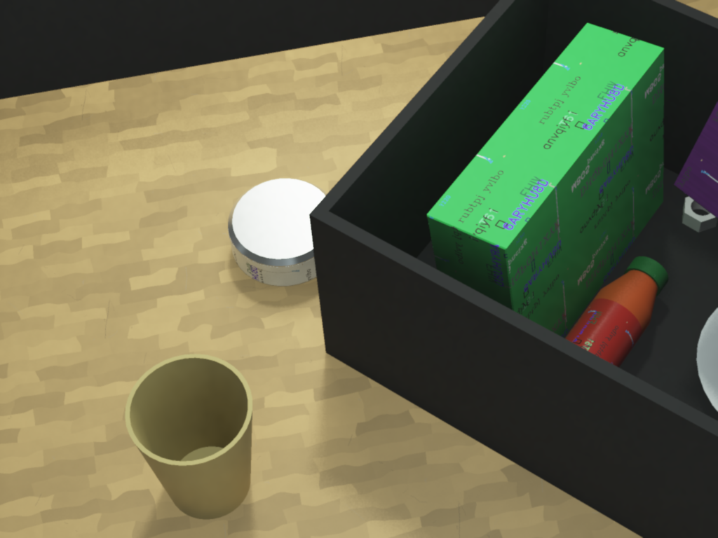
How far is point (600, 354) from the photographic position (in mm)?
1021

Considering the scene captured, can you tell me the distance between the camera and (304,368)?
1.077m

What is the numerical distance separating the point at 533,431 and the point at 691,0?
492mm

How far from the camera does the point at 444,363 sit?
980 millimetres

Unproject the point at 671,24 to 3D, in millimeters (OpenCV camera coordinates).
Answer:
(225, -176, 1048)

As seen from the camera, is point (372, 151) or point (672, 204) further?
point (672, 204)

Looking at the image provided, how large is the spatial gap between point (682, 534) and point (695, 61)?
345 millimetres

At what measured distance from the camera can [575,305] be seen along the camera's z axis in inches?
41.85

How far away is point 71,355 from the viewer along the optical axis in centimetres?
109.2

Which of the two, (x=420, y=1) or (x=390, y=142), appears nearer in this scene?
(x=390, y=142)

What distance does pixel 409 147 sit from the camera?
101.0 centimetres

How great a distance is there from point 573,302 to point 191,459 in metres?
0.298

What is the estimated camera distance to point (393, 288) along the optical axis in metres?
0.948

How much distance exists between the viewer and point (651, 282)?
3.488 ft

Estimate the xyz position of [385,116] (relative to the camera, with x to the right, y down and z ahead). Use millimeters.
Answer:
(23, -127, 1215)

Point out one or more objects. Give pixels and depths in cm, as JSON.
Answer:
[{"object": "box", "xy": [560, 183], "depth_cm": 95.4}, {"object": "nut", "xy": [695, 218], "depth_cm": 111.9}]

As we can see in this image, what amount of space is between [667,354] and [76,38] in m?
0.680

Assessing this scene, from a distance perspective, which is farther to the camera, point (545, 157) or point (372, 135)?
point (372, 135)
